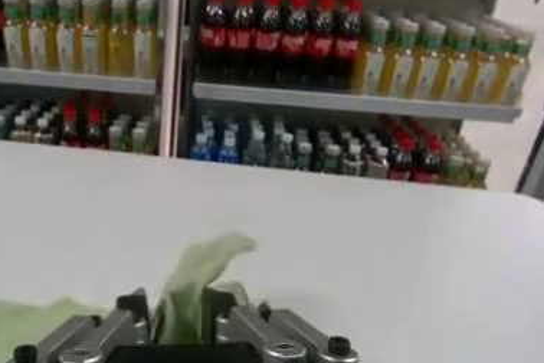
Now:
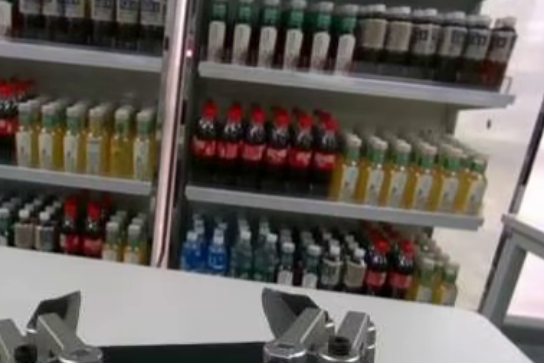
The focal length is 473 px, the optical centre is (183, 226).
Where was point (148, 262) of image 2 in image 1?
hidden
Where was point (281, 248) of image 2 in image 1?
[297, 149]
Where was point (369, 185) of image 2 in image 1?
[395, 74]
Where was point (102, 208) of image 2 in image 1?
[104, 112]
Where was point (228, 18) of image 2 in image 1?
out of view
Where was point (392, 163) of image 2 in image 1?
[422, 48]
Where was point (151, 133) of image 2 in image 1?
[153, 24]
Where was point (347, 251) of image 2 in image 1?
[368, 150]
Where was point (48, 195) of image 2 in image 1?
[45, 101]
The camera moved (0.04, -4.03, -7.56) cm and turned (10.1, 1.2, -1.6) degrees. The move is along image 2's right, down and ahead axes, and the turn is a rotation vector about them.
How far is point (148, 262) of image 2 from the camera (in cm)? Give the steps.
Same point in image 1: hidden, so can't triangulate
Depth by eye: about 144.6 cm
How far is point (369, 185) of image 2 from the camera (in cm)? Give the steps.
Same point in image 1: (395, 74)
Lens distortion: small
Corrected for the turn = (395, 74) rotated by (-10.1, -1.2, 1.6) degrees = (378, 168)
Shift in y = 168 - 185 = -17 px
Pixels from centre = 168 - 226 = -58 px
Depth = (focal length * move down - pixels from centre * move ahead) / shift = (473 * (-4.03) - (-58) * (-7.56)) / (-17) = (-1906.19 - 438.48) / (-17) = -2344.67 / (-17) = 137.9 cm
